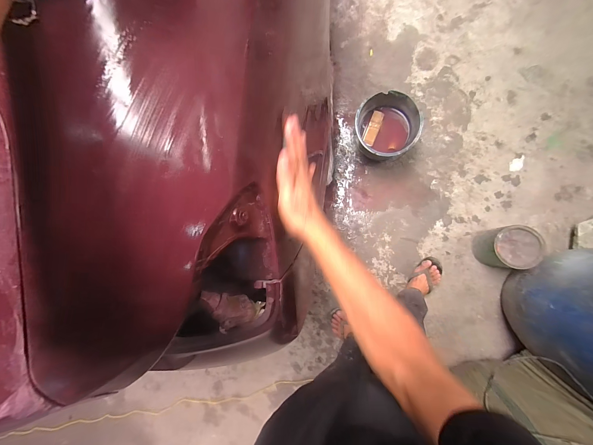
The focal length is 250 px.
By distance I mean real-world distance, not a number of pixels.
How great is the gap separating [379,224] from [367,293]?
36.21 inches

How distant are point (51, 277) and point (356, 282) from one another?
1.094 feet

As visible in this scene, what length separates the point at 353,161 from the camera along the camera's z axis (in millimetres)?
1203

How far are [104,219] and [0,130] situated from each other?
0.100m

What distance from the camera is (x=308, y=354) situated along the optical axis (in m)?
1.243

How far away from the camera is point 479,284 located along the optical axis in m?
1.095

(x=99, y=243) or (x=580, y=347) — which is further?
(x=580, y=347)

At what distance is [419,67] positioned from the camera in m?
1.098

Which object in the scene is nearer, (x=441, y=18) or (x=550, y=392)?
(x=550, y=392)

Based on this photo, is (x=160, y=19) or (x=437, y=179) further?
(x=437, y=179)

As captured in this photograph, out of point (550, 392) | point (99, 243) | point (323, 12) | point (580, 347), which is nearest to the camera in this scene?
point (99, 243)

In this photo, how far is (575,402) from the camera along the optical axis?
0.699m

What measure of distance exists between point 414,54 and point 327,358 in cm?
143.7

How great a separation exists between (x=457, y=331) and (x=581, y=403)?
44.8cm

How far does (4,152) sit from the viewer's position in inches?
8.19

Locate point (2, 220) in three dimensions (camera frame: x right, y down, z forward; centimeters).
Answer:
(-24.9, -0.1, 21.2)

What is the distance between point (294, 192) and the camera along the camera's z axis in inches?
14.73

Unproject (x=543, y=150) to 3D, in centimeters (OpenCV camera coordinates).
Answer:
(99.9, -29.2, 101.3)

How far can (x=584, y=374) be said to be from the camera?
629 millimetres

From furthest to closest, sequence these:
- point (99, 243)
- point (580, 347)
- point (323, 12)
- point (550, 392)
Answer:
point (550, 392)
point (580, 347)
point (323, 12)
point (99, 243)

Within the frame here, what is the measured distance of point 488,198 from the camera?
108.8 centimetres

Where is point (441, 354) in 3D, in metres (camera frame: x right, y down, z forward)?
(0.666, 0.607, 1.150)

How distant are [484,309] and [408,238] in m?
0.429
